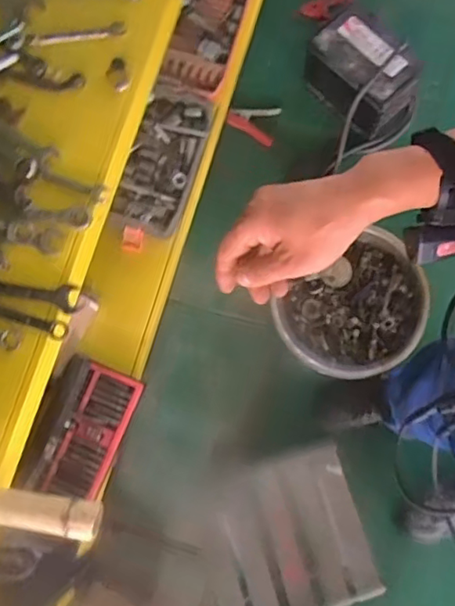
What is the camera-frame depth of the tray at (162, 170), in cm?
125.7
